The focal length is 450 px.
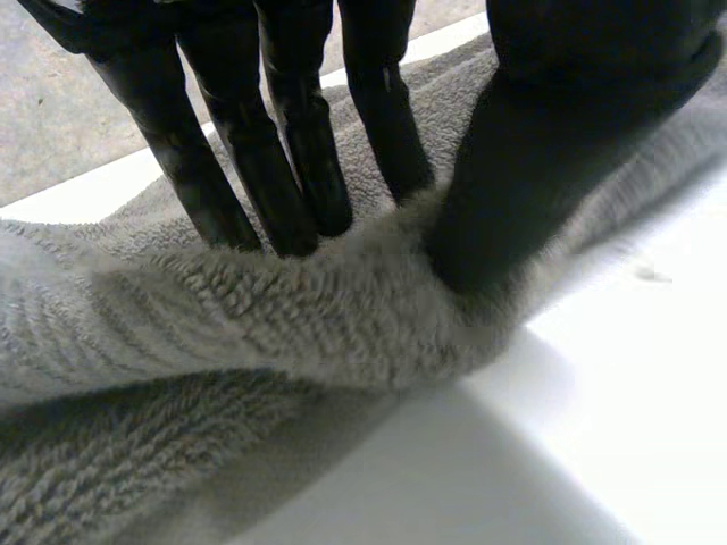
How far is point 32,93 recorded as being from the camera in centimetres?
56.7

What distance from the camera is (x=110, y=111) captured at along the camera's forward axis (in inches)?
24.16

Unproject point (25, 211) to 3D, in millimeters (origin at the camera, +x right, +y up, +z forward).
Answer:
(-413, 79, 538)

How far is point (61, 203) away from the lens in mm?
521

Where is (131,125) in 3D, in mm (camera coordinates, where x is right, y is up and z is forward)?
(-333, 215, 631)

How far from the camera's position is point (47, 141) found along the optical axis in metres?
0.591

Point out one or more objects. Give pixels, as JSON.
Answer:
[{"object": "towel", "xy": [285, 308]}]

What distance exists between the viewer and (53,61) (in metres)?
0.566

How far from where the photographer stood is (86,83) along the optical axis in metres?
0.590

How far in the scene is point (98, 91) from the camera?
1.966 ft

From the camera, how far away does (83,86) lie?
0.589 meters
